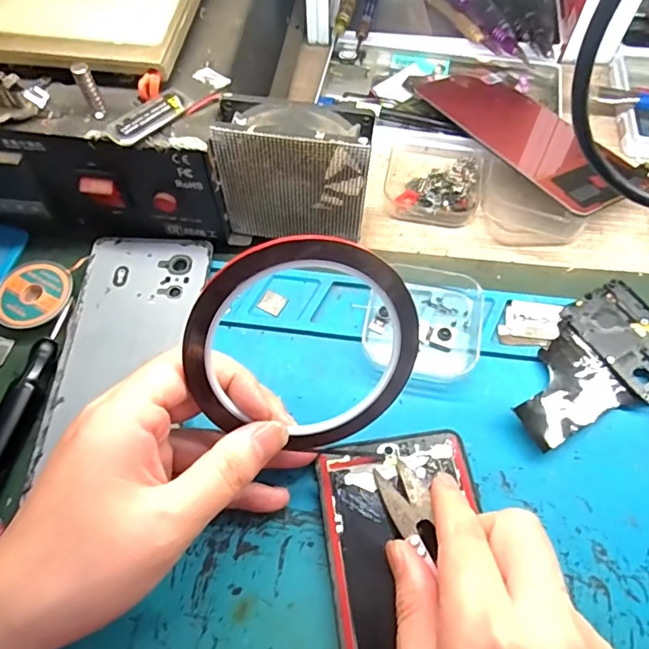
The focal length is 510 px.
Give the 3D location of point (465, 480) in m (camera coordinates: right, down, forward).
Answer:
(0.069, 0.077, 0.250)

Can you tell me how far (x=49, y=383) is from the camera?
27.4cm

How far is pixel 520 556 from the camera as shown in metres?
0.189

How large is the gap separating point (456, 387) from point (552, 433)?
0.173ft

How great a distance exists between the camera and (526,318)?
0.965ft

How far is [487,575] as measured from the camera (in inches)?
7.09

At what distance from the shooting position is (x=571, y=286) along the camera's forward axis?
30.3 cm

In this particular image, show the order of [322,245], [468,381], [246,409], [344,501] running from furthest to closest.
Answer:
[468,381], [344,501], [246,409], [322,245]

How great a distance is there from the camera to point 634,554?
24.0 centimetres

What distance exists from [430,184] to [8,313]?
0.267 meters

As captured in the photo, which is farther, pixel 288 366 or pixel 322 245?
pixel 288 366

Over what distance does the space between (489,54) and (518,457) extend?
30.7 cm

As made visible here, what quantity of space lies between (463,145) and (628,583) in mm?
273

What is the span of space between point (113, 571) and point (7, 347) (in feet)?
0.581

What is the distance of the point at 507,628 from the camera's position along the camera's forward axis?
160 mm

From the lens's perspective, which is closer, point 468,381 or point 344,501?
point 344,501

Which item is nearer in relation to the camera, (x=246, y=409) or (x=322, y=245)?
(x=322, y=245)

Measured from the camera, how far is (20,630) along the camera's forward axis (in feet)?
0.543

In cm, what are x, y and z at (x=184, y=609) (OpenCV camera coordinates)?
(-6.3, 13.0, 23.1)

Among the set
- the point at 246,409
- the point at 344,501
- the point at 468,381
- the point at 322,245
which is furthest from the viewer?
the point at 468,381

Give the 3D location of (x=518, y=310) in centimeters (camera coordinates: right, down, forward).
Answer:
(11.3, -0.8, 29.6)

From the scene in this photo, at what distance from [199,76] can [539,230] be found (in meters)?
0.211

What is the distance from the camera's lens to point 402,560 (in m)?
0.215
